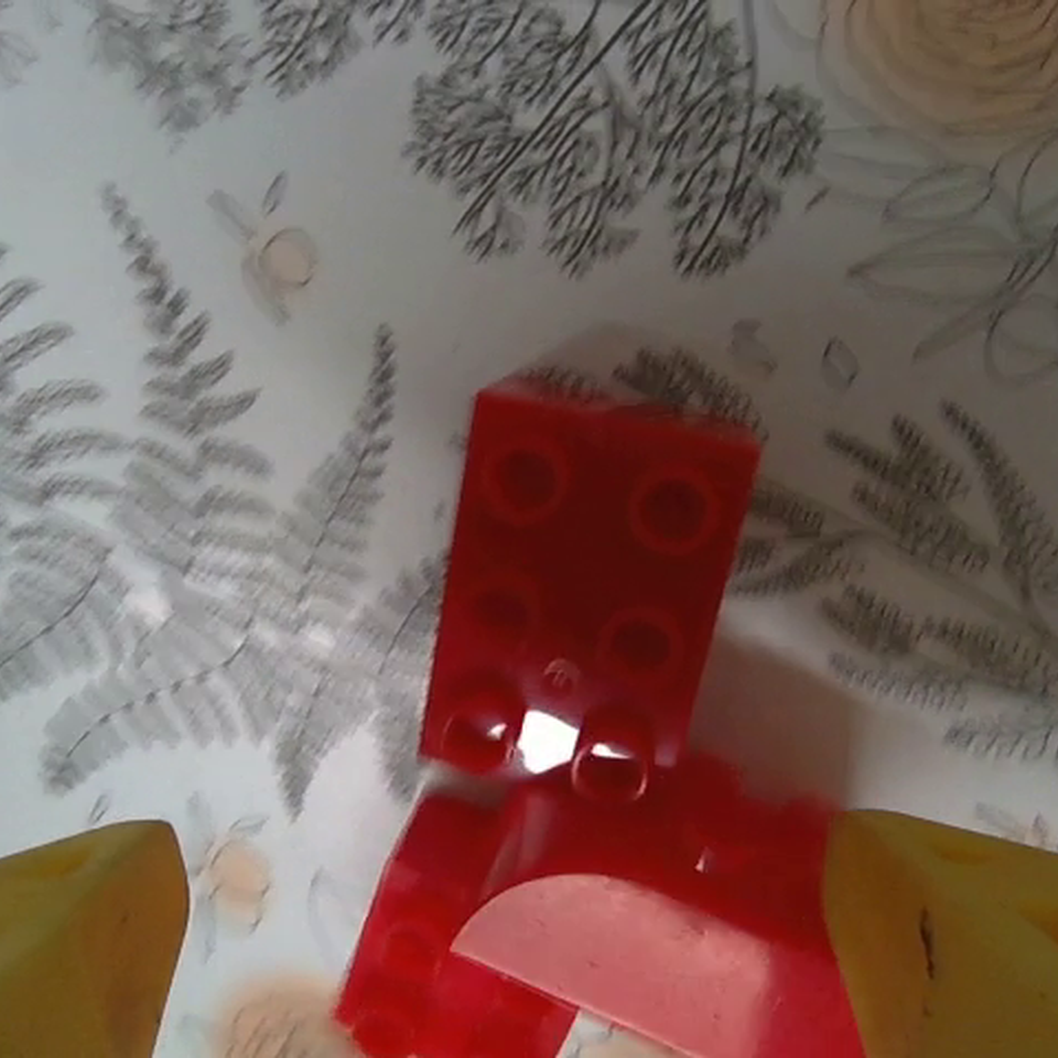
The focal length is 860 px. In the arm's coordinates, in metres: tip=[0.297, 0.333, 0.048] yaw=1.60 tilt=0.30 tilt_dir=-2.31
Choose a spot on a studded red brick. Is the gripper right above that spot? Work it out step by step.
Studded red brick: at (600, 585)
Going straight down, the gripper lands at: (526, 794)
Offset right in the picture ≈ 0.009 m
Offset up in the picture ≈ 0.028 m
Picture right, in the arm's axes = (cos(yaw), sin(yaw)) = (cos(1.60), sin(1.60)) = (-0.029, 1.000)
Picture up, in the arm's axes = (-sin(yaw), cos(yaw)) = (-1.000, -0.029)
Move = offset right × picture right + offset up × picture up = 0.009 × (-0.029, 1.000) + 0.028 × (-1.000, -0.029) = (-0.028, 0.008) m
New position = tip + move = (0.297, 0.333) + (-0.028, 0.008) = (0.269, 0.341) m
Distance to move = √((-0.028)² + 0.008²) = 0.029 m
Lined up (within 0.02 m)? 0.029 ≥ 0.02, so no
